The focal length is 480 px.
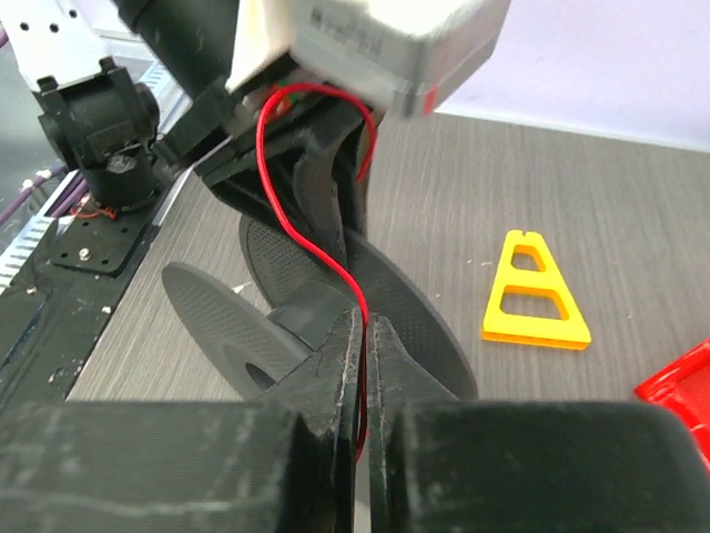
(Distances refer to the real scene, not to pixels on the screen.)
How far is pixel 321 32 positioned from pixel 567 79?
2.094 feet

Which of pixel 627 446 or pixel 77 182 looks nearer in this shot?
pixel 627 446

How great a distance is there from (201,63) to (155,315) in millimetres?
321

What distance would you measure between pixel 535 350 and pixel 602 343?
66 millimetres

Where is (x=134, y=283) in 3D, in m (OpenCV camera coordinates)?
(-0.205, 0.016, 0.453)

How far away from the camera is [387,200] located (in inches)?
20.90

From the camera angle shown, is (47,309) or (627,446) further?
(47,309)

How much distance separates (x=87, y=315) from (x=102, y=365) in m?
0.05

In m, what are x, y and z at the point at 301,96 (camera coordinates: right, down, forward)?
(-0.016, -0.052, 0.146)

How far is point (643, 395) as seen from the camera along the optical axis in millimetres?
366

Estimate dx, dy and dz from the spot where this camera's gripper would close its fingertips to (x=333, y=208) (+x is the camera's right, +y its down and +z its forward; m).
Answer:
(-0.012, -0.042, 0.053)

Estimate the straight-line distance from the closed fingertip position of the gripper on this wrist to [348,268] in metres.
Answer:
0.09

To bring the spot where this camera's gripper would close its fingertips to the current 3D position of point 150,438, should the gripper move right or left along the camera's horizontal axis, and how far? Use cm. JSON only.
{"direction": "left", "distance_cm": 1.7}

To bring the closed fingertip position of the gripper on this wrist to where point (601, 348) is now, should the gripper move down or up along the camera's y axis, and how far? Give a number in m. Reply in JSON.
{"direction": "down", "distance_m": 0.057}

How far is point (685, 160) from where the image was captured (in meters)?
0.59

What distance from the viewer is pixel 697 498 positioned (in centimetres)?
2.9

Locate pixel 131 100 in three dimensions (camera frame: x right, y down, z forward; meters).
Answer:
(-0.188, -0.140, 0.410)

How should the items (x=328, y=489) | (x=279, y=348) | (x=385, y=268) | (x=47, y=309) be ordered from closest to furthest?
(x=328, y=489), (x=279, y=348), (x=385, y=268), (x=47, y=309)

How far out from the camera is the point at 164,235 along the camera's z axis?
0.49 m

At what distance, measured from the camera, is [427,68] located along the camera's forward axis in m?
0.10

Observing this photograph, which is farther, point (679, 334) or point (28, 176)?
point (28, 176)

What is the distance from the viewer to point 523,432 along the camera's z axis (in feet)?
0.11

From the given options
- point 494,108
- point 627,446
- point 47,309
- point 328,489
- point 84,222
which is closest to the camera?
point 627,446

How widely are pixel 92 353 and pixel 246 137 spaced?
323 mm

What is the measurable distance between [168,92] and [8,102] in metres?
0.19

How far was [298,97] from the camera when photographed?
146 mm

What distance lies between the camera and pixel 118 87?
0.40m
